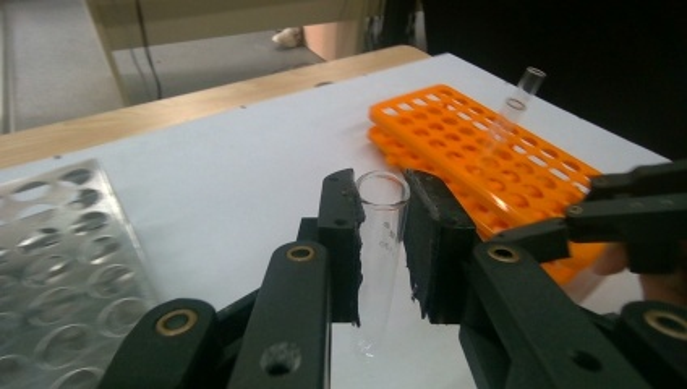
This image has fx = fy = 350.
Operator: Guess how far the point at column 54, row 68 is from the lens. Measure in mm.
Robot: Approx. 1802 mm.
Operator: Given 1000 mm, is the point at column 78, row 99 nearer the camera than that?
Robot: No.
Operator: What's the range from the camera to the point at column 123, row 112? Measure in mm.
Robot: Approx. 447 mm.
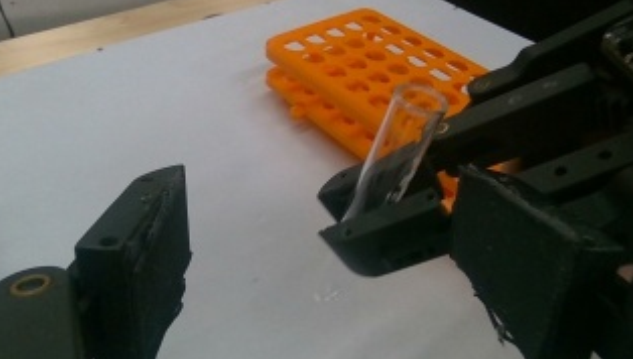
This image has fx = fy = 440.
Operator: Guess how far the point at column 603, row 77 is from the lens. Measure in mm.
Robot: Approx. 135 mm.
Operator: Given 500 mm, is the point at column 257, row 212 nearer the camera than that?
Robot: Yes.
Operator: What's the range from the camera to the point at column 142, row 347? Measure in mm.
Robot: Approx. 73 mm.
